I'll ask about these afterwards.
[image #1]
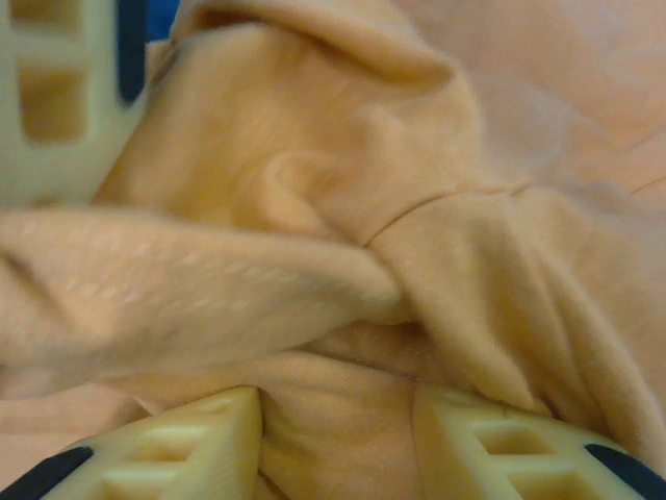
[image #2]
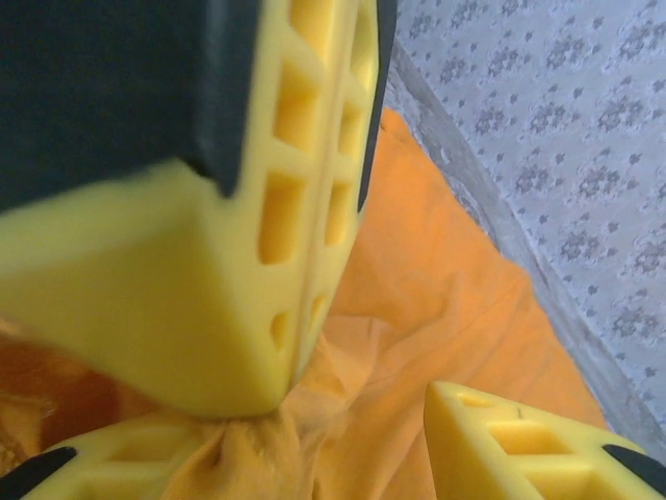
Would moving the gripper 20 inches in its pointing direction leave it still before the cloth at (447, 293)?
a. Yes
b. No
b. No
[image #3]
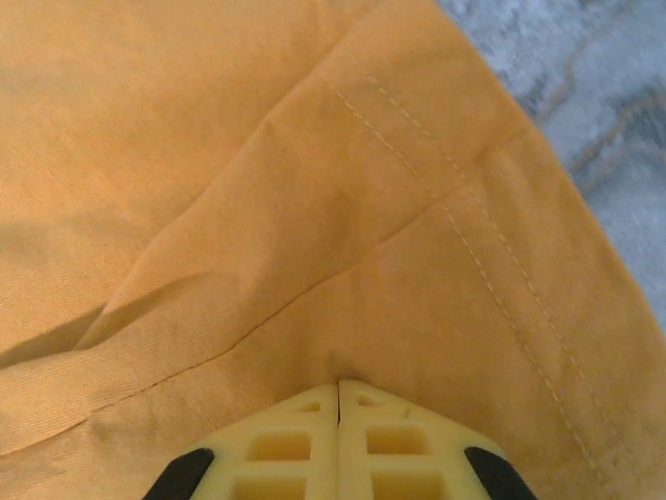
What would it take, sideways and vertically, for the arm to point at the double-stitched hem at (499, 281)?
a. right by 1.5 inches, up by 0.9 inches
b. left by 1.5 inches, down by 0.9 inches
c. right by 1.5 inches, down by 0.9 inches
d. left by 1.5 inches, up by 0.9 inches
a. right by 1.5 inches, up by 0.9 inches
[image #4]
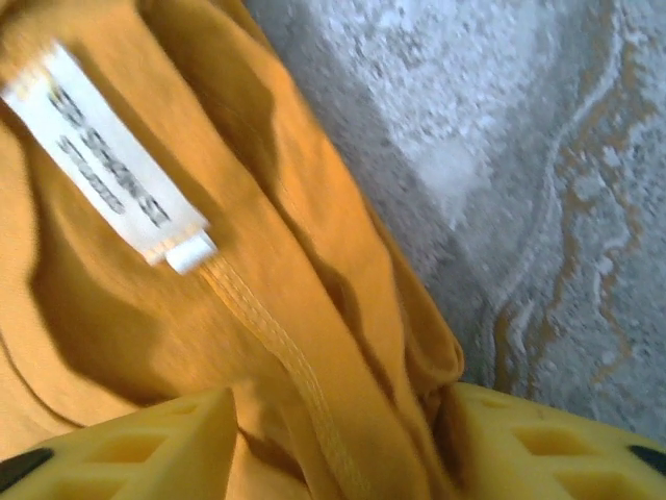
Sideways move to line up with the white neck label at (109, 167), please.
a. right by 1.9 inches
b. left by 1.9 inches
b. left by 1.9 inches
